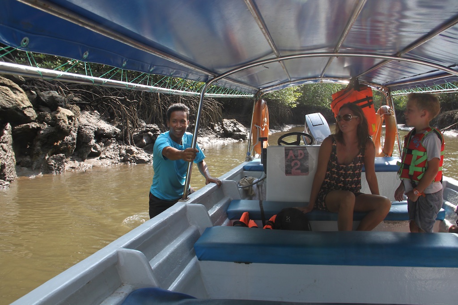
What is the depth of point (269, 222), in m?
2.441
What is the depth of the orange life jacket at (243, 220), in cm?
256.7
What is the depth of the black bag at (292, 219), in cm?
234.0
